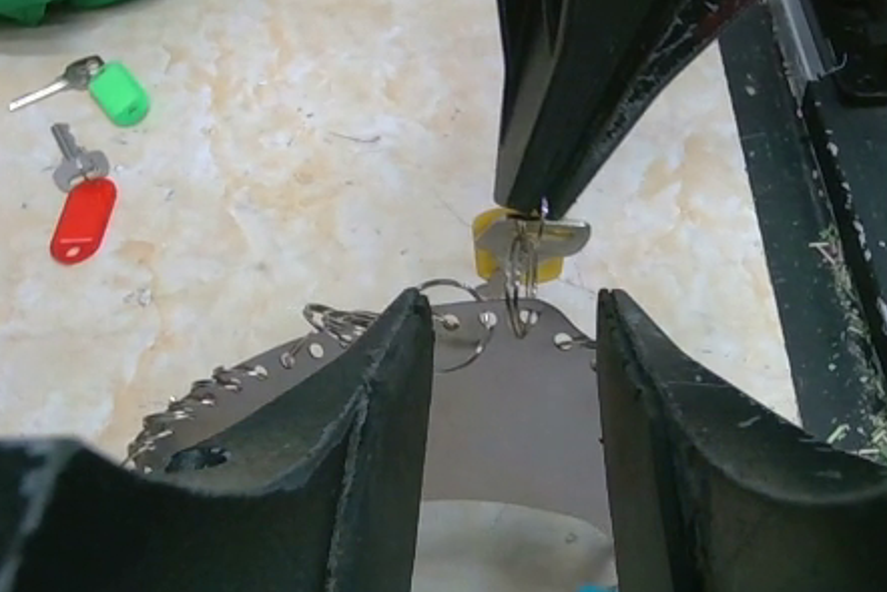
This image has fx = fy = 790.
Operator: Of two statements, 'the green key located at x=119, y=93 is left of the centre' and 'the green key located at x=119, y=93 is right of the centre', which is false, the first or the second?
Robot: the second
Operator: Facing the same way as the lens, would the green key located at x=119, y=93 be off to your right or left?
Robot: left
